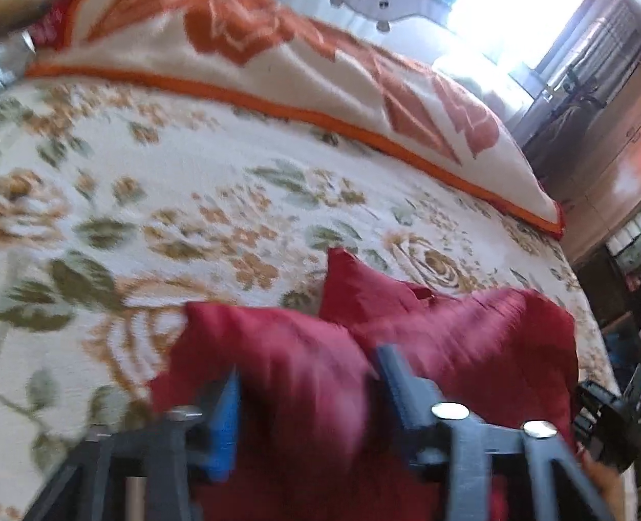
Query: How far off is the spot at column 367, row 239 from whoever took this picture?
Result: About 17.7 inches
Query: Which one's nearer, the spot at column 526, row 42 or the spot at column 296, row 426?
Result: The spot at column 296, row 426
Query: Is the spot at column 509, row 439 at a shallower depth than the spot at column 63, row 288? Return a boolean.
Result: True
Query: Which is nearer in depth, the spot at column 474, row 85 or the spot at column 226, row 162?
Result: The spot at column 226, row 162
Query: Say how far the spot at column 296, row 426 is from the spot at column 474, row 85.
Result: About 76.9 inches
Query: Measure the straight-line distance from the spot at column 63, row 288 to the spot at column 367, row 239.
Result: About 15.0 inches
